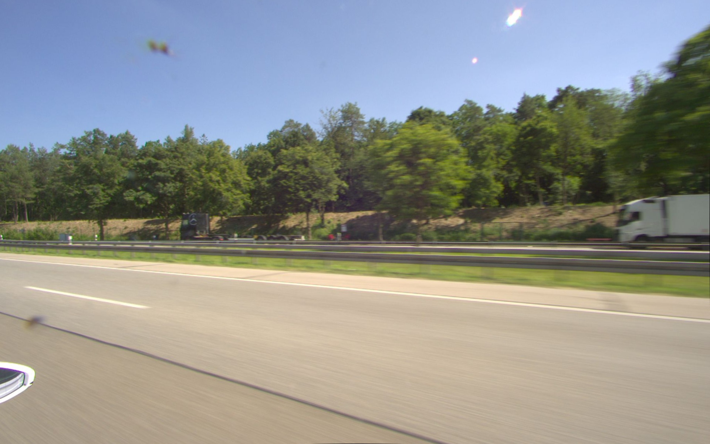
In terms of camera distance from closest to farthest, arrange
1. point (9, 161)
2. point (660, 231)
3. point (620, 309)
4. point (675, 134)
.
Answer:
1. point (620, 309)
2. point (675, 134)
3. point (660, 231)
4. point (9, 161)

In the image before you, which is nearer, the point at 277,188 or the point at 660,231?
the point at 660,231

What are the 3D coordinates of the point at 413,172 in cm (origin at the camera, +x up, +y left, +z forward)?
(360, -383, 2414)

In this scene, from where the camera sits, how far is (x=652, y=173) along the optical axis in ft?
50.9

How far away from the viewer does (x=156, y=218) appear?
66002 millimetres

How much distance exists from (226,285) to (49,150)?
95.3 meters

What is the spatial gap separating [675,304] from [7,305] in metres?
13.7

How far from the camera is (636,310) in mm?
6836

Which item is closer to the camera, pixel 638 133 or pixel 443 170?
pixel 638 133

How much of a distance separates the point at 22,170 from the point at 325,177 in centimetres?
6323

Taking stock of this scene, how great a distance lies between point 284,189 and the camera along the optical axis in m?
44.8

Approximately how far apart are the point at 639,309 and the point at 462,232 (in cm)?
3904

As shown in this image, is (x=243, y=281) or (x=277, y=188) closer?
(x=243, y=281)

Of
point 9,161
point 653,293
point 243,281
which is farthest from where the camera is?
point 9,161

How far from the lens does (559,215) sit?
1759 inches

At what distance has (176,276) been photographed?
40.3ft

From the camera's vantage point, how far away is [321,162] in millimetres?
47863

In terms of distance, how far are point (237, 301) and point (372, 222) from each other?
44812mm

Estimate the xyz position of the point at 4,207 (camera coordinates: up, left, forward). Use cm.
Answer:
(462, 7682, 7958)

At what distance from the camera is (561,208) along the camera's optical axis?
147 feet

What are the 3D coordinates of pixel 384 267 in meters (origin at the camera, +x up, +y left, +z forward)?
(-1.57, -1.22, 15.17)

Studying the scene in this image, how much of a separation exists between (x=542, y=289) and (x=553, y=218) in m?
40.3

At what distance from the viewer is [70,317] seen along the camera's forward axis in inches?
253
